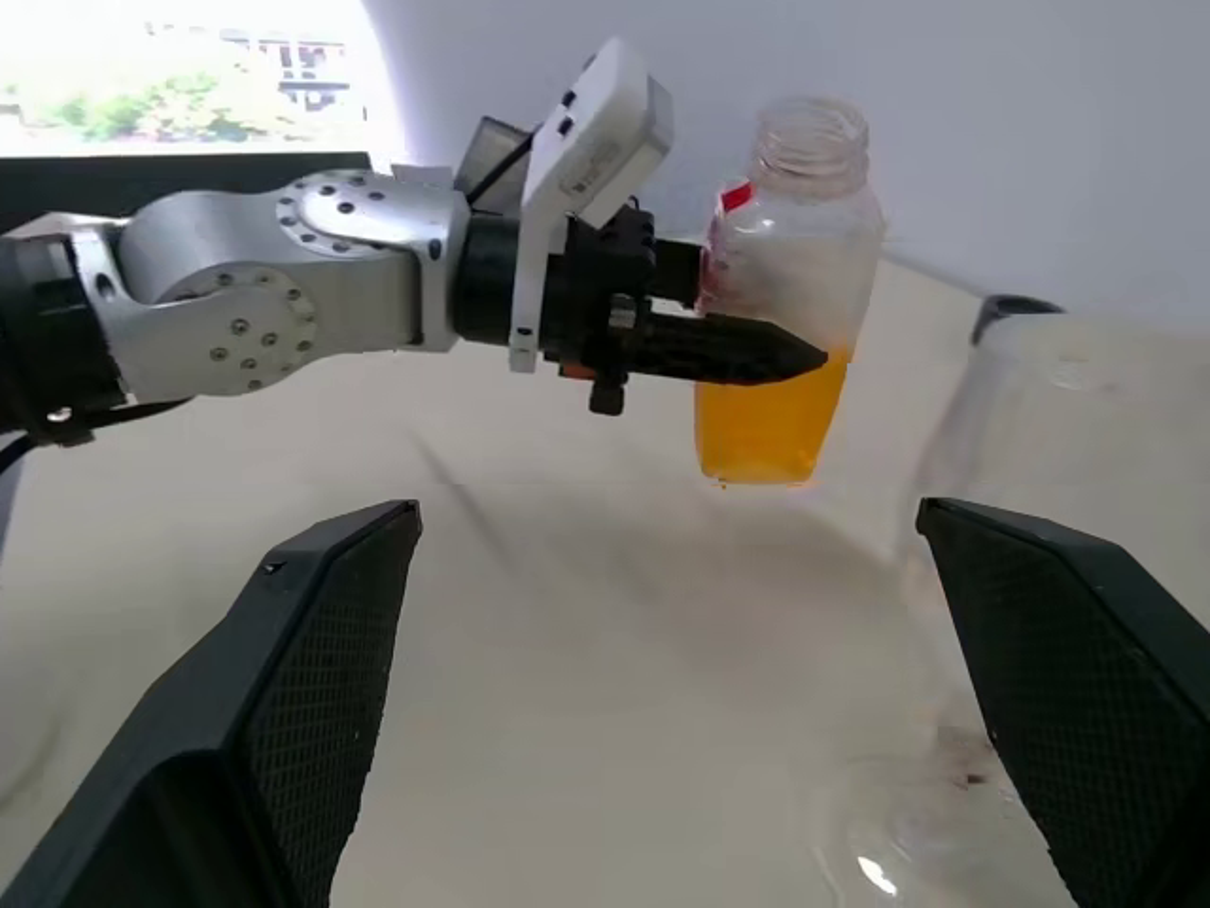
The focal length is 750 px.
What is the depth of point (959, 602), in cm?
9.5
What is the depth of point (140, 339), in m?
0.232
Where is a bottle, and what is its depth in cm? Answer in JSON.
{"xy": [796, 231], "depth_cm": 25.2}
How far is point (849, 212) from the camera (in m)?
0.249
